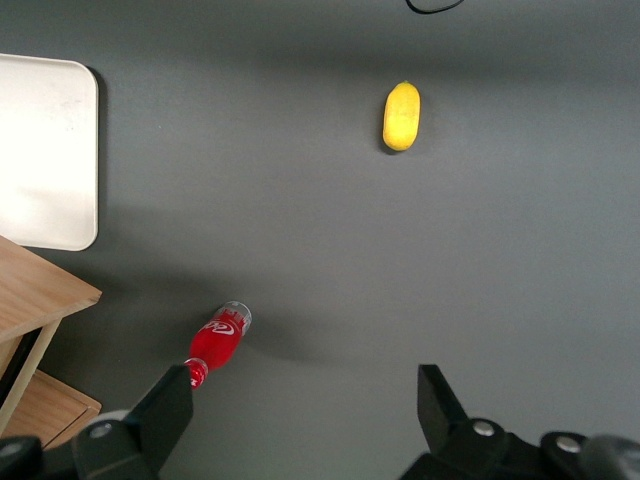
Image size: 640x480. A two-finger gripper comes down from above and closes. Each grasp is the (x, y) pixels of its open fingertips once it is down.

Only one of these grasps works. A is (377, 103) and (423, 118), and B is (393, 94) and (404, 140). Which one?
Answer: A

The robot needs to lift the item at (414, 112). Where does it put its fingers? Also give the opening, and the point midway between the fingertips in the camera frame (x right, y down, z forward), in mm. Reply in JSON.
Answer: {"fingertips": [[376, 115], [422, 120]], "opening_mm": 64, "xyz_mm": [104, -171, 536]}

